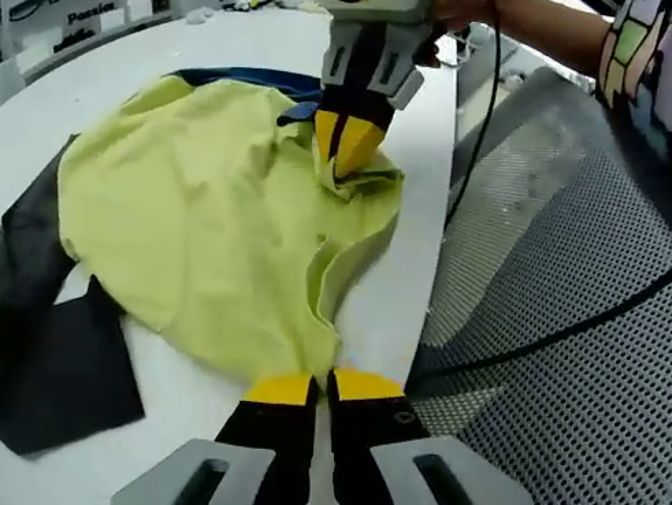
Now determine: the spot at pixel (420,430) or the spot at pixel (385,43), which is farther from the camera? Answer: the spot at pixel (385,43)
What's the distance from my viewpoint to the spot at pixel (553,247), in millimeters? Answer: 146 mm
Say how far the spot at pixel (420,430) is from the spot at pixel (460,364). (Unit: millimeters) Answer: 101 mm
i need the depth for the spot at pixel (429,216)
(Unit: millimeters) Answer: 235 mm
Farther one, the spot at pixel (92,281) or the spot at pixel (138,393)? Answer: the spot at pixel (92,281)
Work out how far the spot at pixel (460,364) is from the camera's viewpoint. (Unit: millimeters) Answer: 153 mm
